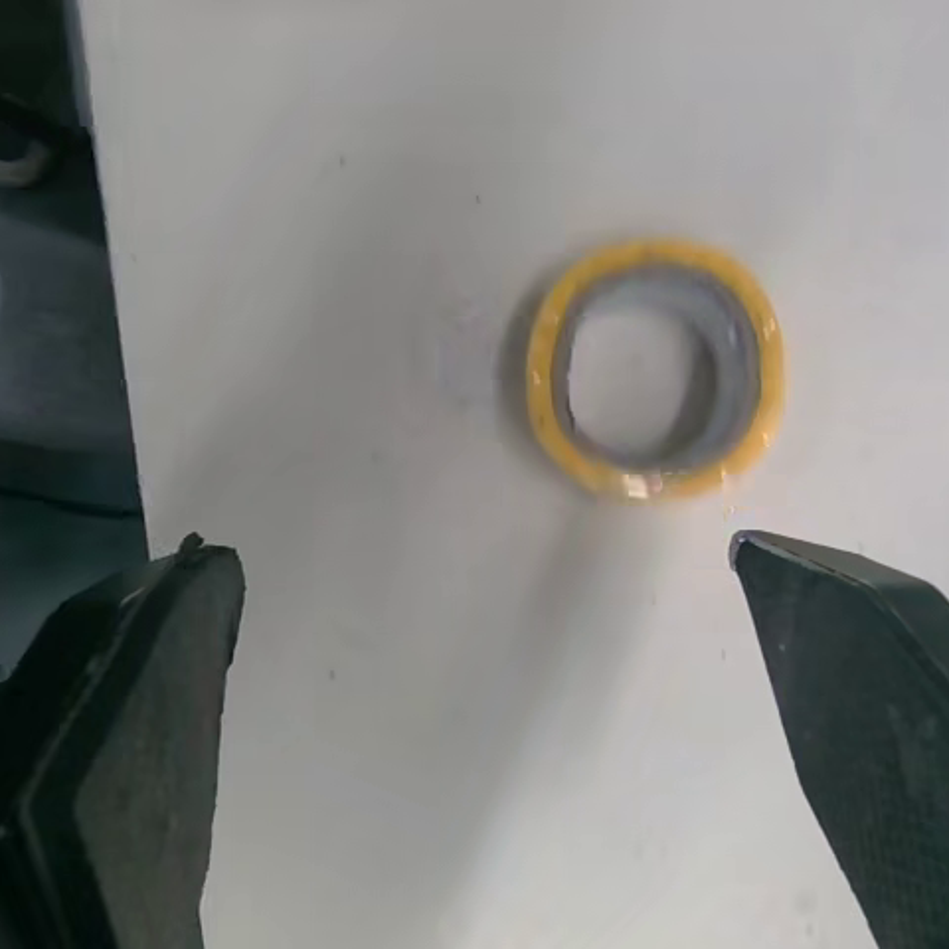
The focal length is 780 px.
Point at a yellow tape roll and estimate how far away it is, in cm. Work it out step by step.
Pixel: (590, 469)
Edges: (526, 370), (781, 370)
Apparent size = 781 − 526 = 255 px
Actual size ≈ 4.7 cm
Distance = focal length × actual size / apparent size = 780 × 4.7 / 255 = 14.4 cm
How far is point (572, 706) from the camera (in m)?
0.14
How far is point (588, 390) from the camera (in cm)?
14.9
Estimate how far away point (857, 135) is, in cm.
14.9
